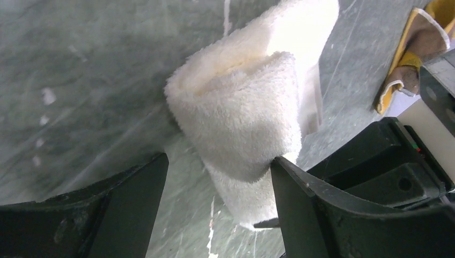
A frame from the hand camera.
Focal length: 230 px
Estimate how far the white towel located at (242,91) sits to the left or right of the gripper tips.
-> Right 1.4 cm.
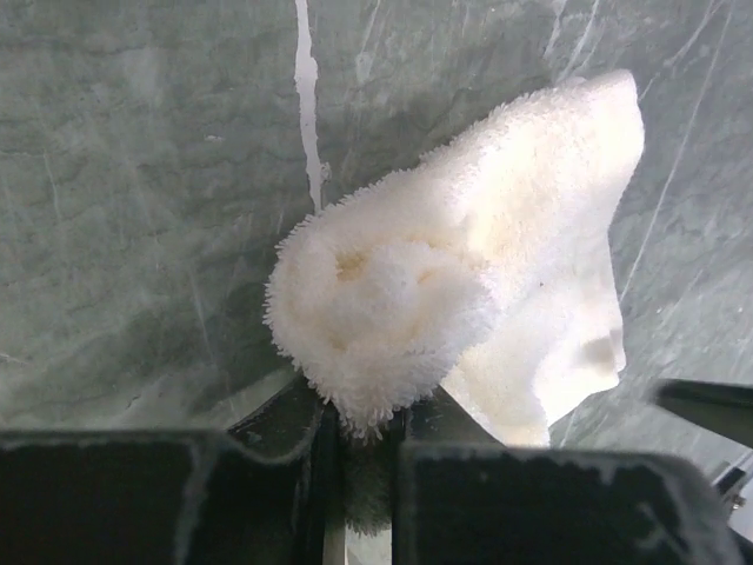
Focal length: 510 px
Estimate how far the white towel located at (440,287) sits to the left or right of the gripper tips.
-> Right 1.5 cm.
